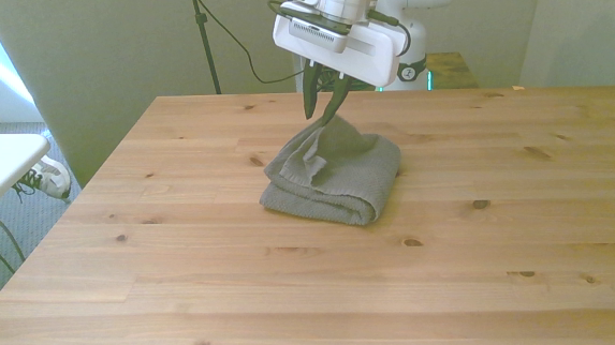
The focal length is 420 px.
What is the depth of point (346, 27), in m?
0.582
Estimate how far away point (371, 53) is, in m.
0.580
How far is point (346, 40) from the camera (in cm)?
59.3
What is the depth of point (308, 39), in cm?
61.9
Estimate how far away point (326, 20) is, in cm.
58.1
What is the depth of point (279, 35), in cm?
64.2
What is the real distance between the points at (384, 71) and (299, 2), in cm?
15.9
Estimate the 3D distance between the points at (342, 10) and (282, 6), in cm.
10.9
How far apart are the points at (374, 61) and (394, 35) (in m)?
0.044
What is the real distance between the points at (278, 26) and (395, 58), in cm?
18.7
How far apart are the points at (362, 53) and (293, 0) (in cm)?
12.8
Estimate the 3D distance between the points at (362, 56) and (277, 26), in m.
0.148
